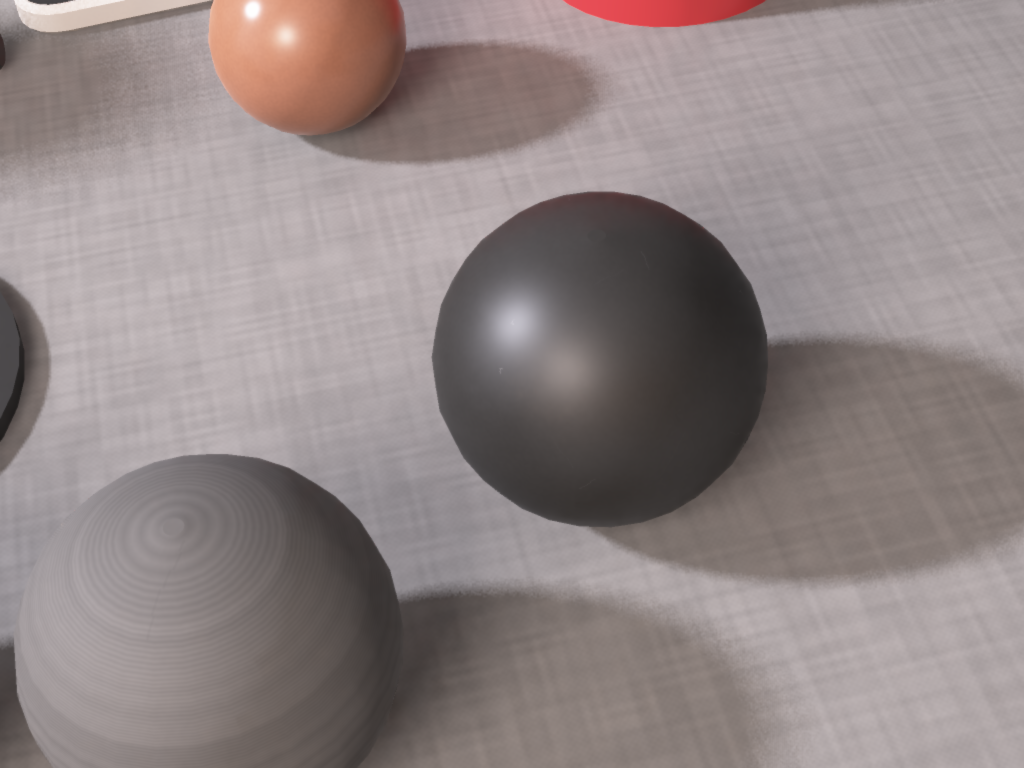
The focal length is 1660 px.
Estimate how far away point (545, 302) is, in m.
0.26
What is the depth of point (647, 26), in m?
0.39
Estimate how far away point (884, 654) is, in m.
0.27
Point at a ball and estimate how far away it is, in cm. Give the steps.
Pixel: (600, 359)
Edge pixels: (432, 359), (767, 359)
Span in pixels = 767 - 432 = 335 px
Real span ≈ 5.5 cm
Distance from the camera = focal length × real span / span in pixels = 1660 × 5.5 / 335 = 27.3 cm
